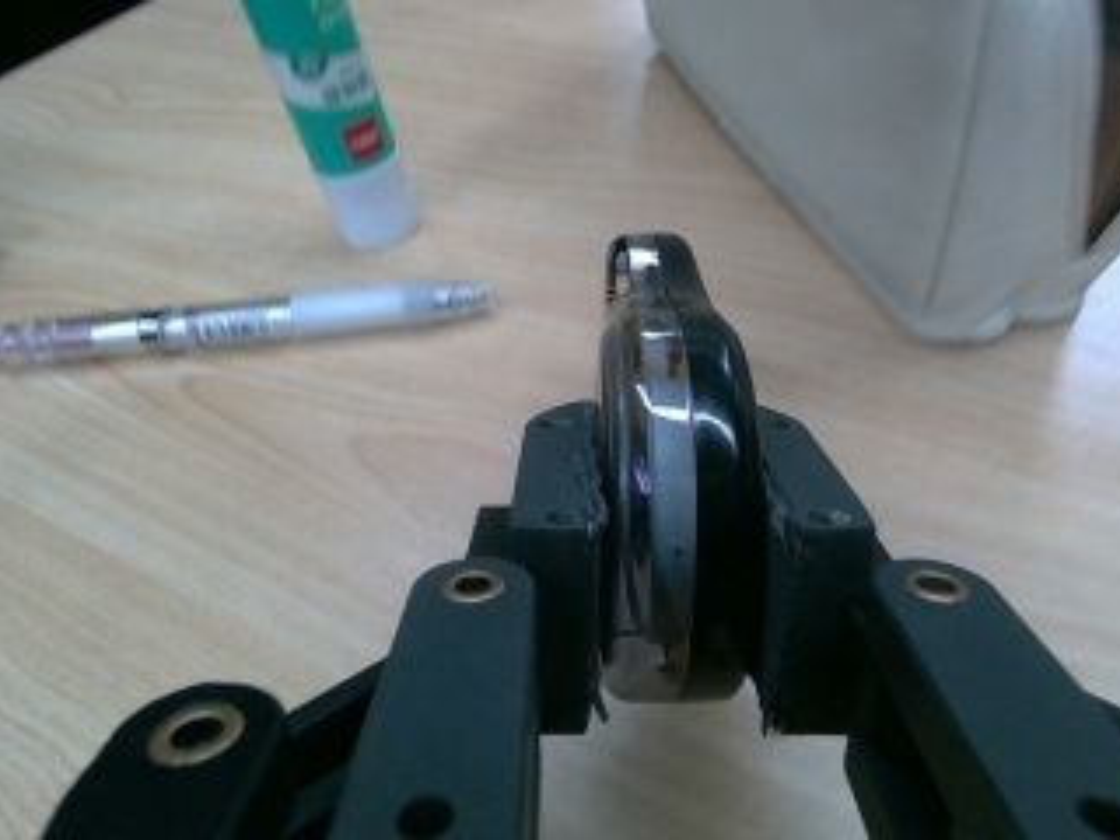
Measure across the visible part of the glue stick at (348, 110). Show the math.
Real size ≈ 2.3 cm
Endpoints: (297, 131), (378, 99)
Size in the image = √((378 - 297)² + (131 - 99)²) = 87 px
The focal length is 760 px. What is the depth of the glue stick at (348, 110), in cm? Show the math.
Depth = focal length · real size / size in the image = 760 · 2.3 / 87 = 20.1 cm
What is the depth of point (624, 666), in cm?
8.5
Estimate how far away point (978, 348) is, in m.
0.174
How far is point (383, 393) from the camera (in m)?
0.188
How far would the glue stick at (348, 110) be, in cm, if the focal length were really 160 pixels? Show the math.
Depth = focal length · real size / size in the image = 160 · 2.3 / 87 = 4.2 cm
